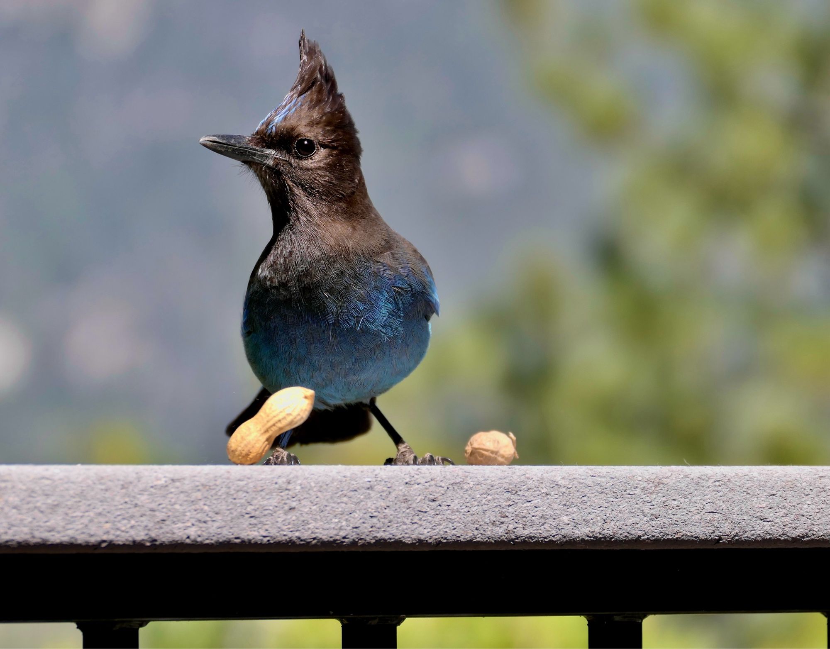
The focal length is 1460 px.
The bird: how wide? Round it. Answer: Approx. 8 cm.
Can you estimate how long the small peanut shell at column 269, row 424 is? Round it. Answer: Approx. 4 cm.
In this picture, how far from the camera is the bird? Round it. Answer: Approx. 61 cm.
What's the depth of the small peanut shell at column 269, row 424 in this frame? Round it. Answer: Approx. 55 cm.
distance from the bird at column 328, row 273 to the small peanut shell at column 269, row 424? Round it. Answer: Approx. 8 cm.
